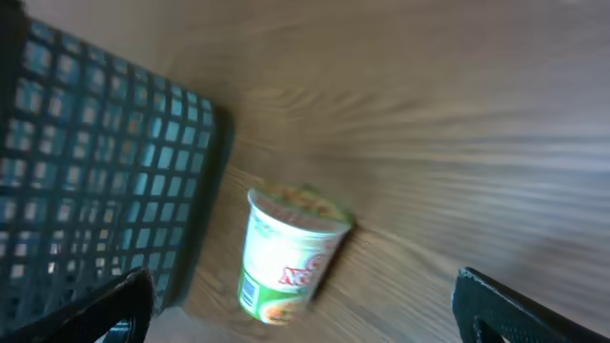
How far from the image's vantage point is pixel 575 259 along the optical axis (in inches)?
7.27

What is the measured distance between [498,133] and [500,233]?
0.07 m

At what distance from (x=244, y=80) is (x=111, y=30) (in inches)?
22.66

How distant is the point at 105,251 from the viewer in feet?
1.18

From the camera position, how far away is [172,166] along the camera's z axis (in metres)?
0.39

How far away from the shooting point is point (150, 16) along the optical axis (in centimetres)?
78.1

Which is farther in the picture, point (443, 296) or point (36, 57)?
point (36, 57)

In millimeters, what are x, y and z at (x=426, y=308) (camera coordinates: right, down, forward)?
(96, 107, 238)

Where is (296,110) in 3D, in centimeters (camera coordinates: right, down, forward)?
(-0.6, -7.1, 37.4)

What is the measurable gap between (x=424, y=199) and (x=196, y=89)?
0.47 metres

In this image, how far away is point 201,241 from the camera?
0.47 meters

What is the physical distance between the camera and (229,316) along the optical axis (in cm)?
40.4

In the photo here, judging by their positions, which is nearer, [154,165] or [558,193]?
[558,193]

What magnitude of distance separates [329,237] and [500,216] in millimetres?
126

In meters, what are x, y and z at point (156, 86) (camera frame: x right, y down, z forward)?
(-0.175, -0.101, 0.369)

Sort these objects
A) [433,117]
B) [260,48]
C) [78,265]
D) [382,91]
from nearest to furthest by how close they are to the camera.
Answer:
[433,117] → [382,91] → [78,265] → [260,48]

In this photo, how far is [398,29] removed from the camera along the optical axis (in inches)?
11.57

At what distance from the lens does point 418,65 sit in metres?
0.27

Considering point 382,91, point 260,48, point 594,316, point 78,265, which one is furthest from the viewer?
point 260,48

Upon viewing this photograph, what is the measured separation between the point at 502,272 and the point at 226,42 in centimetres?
49.8

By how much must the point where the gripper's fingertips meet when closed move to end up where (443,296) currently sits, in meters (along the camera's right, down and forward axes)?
(0.107, 0.061, 0.137)

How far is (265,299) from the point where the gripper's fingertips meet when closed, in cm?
19.8

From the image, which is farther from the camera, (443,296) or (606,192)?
(443,296)

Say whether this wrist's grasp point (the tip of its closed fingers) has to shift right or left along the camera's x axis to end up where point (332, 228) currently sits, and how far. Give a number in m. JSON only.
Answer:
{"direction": "right", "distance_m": 0.026}

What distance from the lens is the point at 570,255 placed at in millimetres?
186

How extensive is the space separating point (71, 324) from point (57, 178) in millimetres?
315

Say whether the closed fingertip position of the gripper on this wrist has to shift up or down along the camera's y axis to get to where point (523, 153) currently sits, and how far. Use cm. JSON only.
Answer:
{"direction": "up", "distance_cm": 4.6}
